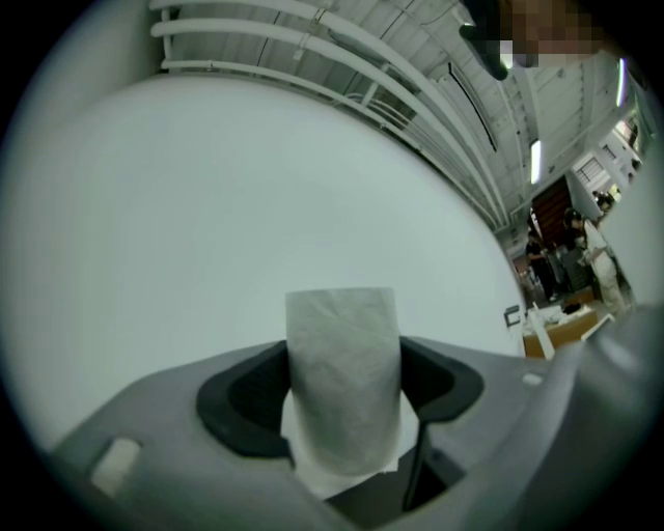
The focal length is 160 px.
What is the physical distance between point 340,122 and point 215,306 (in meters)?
0.980

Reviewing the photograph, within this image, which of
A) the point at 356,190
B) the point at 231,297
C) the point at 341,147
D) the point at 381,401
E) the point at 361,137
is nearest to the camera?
the point at 381,401

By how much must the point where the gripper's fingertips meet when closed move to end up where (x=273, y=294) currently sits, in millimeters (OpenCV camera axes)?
(-79, -19, 59)

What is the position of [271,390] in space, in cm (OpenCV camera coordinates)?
(-3.9, 7.7, 7.5)

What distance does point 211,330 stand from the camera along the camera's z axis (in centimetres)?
12.2

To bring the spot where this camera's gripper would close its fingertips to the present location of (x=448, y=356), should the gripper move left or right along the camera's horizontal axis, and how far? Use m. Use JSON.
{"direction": "right", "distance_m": 0.051}

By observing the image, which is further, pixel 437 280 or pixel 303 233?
pixel 437 280

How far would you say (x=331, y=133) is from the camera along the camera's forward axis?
50.7cm

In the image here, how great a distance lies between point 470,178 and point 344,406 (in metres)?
2.491

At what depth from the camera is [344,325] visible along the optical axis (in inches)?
3.30

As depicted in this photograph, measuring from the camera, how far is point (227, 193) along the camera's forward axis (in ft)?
0.633

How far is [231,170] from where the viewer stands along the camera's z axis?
0.215 meters

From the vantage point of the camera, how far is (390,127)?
96.4 cm

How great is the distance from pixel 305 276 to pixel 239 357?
13.4 centimetres

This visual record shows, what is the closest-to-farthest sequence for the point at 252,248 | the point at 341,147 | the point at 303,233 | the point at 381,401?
the point at 381,401 < the point at 252,248 < the point at 303,233 < the point at 341,147

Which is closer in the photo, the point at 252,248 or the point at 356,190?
the point at 252,248

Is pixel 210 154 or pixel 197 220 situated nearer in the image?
pixel 197 220

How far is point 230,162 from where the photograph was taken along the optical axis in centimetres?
22.2

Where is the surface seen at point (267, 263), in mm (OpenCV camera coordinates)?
(-84, 0, 181)

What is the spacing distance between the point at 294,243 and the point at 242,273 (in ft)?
0.262

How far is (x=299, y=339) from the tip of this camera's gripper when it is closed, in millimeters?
37

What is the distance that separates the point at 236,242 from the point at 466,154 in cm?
214.8

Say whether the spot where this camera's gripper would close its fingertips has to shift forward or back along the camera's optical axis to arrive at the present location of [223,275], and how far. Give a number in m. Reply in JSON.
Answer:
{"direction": "forward", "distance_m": 0.040}

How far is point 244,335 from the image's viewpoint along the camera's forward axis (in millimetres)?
136

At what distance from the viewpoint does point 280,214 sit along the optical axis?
223 millimetres

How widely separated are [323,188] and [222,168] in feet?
0.631

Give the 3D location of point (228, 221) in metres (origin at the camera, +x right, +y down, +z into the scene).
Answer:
(-0.140, -0.055, 0.178)
